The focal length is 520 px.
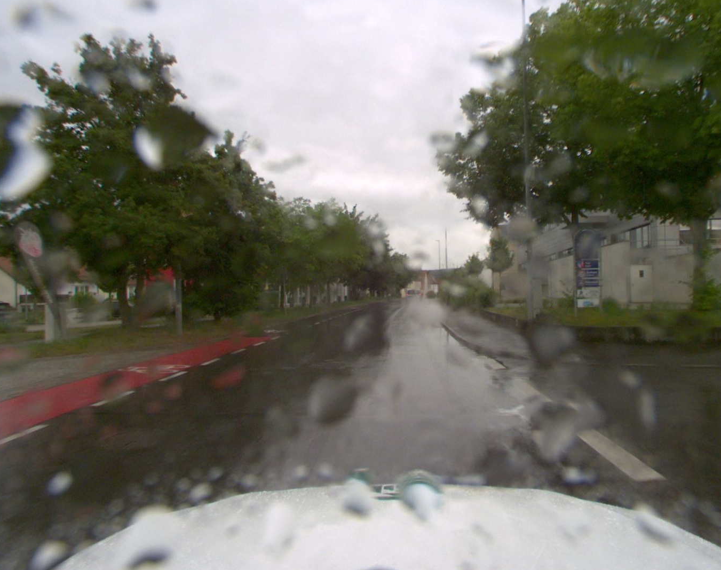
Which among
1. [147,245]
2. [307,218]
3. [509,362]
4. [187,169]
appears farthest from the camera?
[307,218]

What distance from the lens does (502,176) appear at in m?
18.8

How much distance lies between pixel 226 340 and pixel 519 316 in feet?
32.0

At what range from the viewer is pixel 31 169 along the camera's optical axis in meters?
15.8

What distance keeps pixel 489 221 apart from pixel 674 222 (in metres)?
6.02

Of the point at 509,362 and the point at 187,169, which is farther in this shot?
the point at 187,169

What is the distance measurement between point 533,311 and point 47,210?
1437cm

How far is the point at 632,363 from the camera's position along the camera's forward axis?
9.26 metres

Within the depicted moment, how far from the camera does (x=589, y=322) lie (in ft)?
42.1

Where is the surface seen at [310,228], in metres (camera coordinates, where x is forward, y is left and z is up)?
(29.77, 2.75, 3.18)

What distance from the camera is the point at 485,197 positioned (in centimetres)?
1747

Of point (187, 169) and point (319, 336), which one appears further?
point (319, 336)

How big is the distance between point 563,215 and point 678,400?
11.7 metres

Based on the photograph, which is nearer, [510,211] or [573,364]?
[573,364]

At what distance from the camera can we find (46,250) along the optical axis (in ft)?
47.4

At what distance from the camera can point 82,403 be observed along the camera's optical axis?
745 centimetres

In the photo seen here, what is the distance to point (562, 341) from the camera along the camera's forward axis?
41.3 feet

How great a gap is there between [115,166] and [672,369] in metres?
15.7

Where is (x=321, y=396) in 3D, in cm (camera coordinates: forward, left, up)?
(766, 55, -161)

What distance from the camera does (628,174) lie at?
13.3m

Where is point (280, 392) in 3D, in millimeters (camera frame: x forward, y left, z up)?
(7998, 1198, -1620)

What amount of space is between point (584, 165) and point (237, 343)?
1182 centimetres

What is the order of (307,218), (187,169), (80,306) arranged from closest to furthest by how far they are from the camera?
(187,169) < (307,218) < (80,306)
